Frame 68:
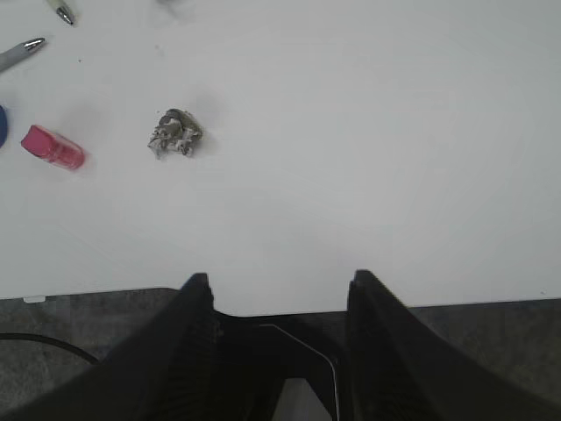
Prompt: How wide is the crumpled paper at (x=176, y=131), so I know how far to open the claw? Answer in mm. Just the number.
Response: 34

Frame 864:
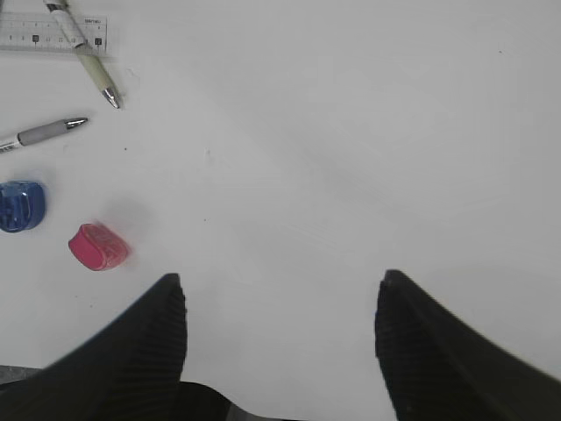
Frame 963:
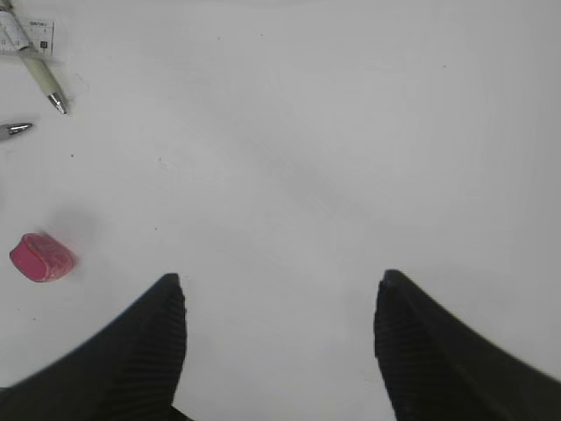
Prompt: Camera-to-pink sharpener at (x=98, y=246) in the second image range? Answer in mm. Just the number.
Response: 323

